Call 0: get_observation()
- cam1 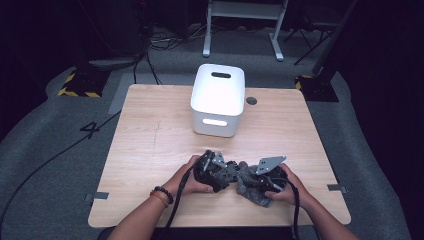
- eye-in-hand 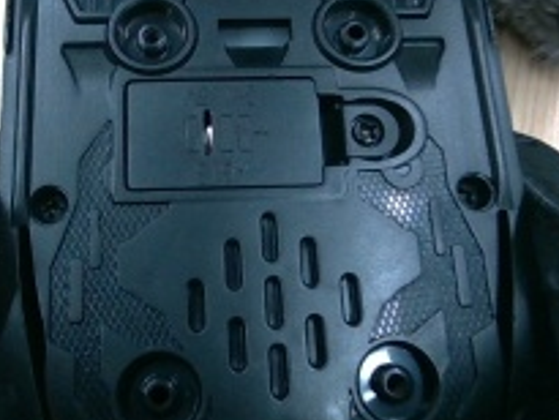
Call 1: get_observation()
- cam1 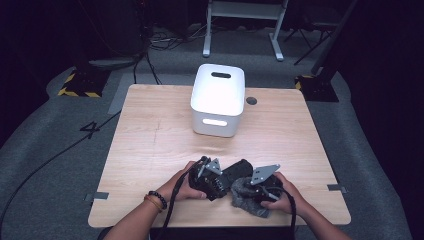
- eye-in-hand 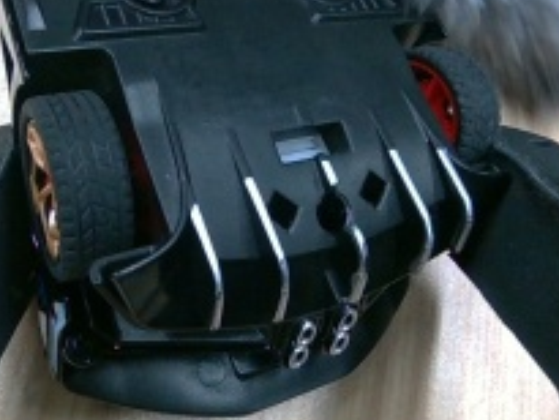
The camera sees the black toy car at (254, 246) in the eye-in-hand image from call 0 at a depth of 7 centimetres.
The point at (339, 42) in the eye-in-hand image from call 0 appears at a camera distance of 8 centimetres.
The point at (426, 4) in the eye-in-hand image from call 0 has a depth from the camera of 8 centimetres.
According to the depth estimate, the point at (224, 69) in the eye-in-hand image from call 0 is 8 centimetres from the camera.
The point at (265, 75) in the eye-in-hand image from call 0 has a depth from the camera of 8 centimetres.
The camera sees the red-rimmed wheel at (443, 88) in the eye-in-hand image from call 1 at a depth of 8 centimetres.
